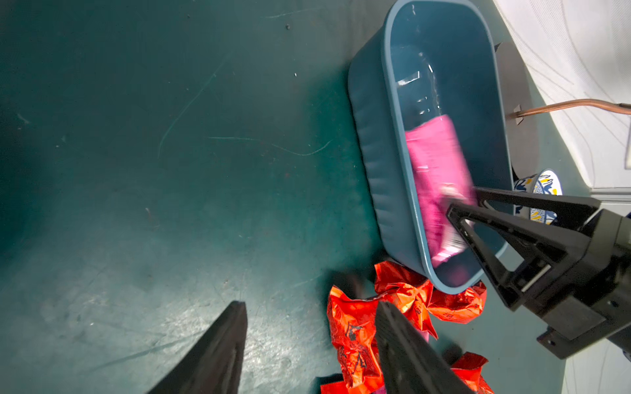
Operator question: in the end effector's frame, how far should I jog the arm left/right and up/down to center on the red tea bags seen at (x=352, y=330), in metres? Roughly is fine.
0.03 metres to the right / 0.09 metres down

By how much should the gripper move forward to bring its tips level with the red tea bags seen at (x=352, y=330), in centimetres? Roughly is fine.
Around 5 centimetres

